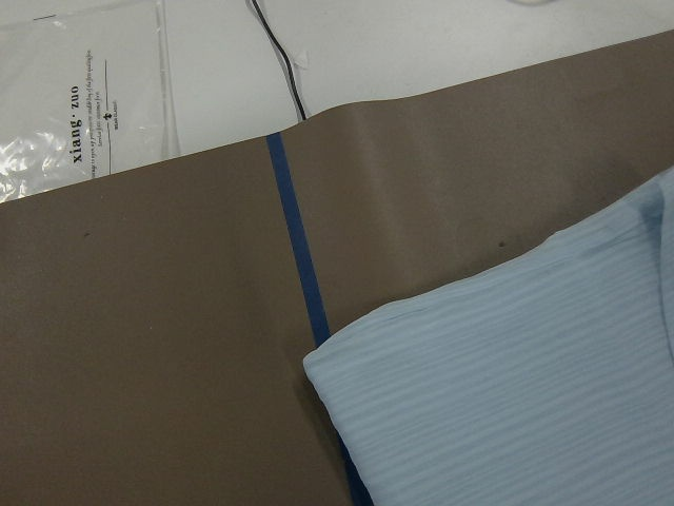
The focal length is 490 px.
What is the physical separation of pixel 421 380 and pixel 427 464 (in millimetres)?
45

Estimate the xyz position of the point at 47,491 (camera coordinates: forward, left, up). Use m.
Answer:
(0.277, 0.165, -0.134)

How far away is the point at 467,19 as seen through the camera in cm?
47.4

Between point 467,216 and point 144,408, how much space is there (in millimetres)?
227

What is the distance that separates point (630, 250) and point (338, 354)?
0.614 ft

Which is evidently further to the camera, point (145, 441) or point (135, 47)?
point (135, 47)

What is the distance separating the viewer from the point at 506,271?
294mm

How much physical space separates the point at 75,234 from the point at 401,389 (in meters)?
0.231

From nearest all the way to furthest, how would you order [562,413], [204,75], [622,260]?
[562,413], [622,260], [204,75]

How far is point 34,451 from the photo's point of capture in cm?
28.4

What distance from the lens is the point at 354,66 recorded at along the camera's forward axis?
464 mm

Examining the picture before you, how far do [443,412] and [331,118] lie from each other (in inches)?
7.87

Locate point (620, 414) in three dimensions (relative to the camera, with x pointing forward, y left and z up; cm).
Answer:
(26.9, -15.6, -8.8)

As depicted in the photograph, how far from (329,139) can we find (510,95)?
12.6 centimetres

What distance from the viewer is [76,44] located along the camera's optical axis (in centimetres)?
48.2

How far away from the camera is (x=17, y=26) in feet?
1.615

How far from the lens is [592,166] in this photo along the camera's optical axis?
1.028 ft

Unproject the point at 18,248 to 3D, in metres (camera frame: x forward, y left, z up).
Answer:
(0.321, 0.210, 0.005)

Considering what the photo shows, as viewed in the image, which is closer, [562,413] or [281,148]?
[562,413]

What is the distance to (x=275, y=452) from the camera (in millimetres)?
276

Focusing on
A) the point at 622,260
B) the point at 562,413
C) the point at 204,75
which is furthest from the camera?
the point at 204,75

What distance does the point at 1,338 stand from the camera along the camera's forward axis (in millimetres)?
304

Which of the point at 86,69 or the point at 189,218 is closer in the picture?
the point at 189,218
